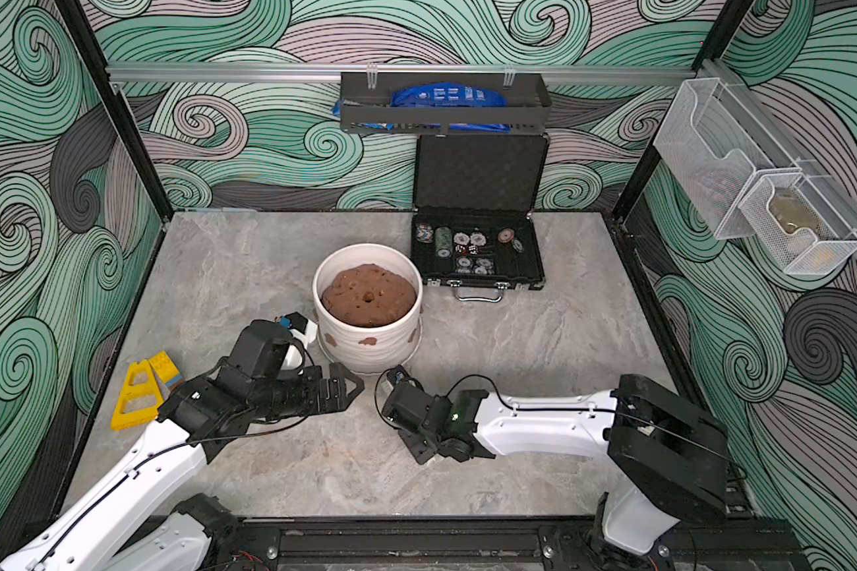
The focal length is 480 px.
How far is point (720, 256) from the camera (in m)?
0.94
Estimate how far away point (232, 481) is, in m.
0.82
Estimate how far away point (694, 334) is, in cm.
100.9
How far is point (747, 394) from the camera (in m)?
0.87
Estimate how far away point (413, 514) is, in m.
0.79
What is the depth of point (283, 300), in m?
1.06
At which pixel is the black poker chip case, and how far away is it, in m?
(473, 228), 1.185 m
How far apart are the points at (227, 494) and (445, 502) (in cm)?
36.5
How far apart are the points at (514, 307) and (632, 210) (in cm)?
46.5
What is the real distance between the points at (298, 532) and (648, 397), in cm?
58.5
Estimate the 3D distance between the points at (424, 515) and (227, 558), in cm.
31.3
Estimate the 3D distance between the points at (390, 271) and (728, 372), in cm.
67.3
